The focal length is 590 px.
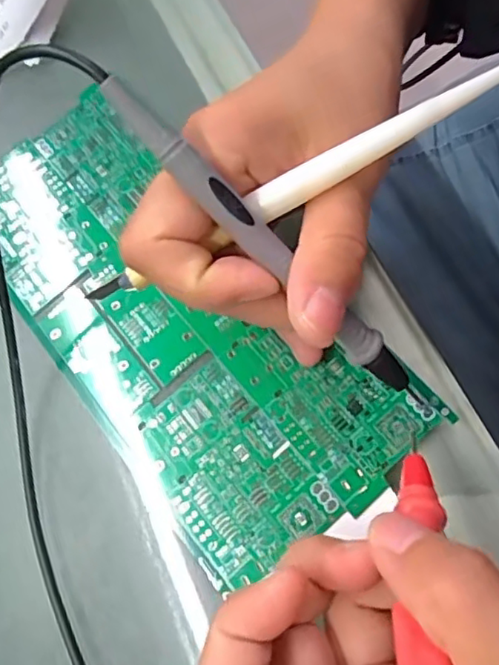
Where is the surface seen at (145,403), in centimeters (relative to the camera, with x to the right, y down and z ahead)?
(-3.9, 2.7, 23.0)

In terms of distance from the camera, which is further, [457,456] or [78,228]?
[78,228]

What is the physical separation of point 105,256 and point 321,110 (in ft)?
0.39

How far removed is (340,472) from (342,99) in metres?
0.12

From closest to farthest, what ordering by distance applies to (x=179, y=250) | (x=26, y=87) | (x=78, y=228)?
(x=179, y=250) < (x=78, y=228) < (x=26, y=87)

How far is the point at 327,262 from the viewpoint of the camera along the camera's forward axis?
0.16m

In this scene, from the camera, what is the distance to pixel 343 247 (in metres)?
0.17

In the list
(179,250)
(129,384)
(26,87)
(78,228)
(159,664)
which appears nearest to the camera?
(179,250)

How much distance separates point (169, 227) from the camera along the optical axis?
16.3 cm

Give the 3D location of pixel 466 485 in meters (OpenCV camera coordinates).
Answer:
(0.076, 0.053, 0.205)

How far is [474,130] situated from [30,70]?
1.103 feet

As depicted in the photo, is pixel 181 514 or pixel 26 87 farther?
pixel 26 87

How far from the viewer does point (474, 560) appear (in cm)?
13.3

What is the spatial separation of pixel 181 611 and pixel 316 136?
6.38 inches

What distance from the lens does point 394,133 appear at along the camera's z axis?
16.3cm

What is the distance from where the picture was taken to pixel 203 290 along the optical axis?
167mm

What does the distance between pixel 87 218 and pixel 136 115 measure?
116mm

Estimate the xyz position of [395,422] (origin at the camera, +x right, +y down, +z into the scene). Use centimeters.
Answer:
(5.2, 3.2, 20.8)

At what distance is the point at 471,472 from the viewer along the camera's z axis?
0.21 meters

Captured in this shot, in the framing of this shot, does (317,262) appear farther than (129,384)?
No

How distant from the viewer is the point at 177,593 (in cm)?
20.8

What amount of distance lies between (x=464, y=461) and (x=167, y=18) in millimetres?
257

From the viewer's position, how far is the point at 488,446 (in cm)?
20.8
